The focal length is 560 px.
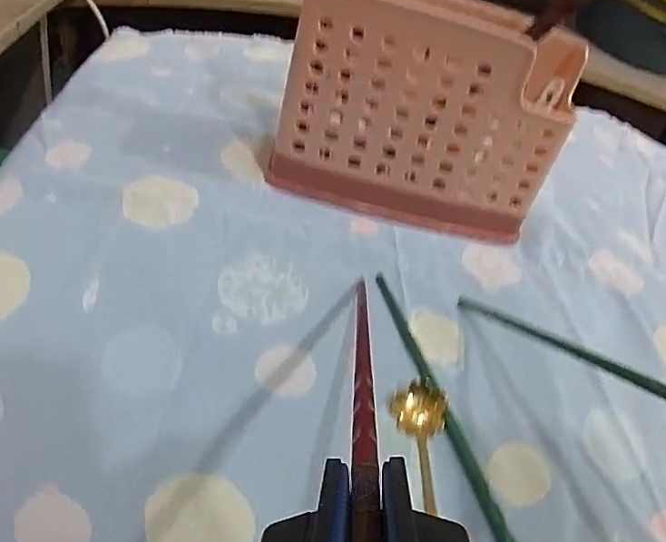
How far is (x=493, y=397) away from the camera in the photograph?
0.926 feet

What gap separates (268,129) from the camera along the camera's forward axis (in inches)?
16.54

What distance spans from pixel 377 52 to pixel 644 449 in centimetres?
27.5

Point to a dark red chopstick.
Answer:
(364, 376)

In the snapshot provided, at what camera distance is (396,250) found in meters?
0.35

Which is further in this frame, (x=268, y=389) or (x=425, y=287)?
(x=425, y=287)

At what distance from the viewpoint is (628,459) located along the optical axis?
0.27 metres

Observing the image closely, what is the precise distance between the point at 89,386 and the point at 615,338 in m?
0.31

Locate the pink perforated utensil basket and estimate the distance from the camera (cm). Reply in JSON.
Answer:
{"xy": [418, 122], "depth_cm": 32.8}

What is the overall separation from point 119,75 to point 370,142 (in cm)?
25.4

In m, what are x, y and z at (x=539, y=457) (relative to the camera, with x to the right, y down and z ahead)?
(0.105, 0.094, 0.260)

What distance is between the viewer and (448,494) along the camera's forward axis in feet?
0.78

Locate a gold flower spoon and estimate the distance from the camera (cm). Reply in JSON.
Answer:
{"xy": [418, 417], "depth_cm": 25.9}

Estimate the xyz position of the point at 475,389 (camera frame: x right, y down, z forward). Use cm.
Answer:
(7.6, 6.2, 28.5)

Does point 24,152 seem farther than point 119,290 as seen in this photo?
Yes

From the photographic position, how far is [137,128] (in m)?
0.39

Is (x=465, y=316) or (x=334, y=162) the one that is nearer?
(x=465, y=316)

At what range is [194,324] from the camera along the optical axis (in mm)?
279

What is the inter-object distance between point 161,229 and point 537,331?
9.19 inches

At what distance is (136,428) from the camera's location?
0.23 metres
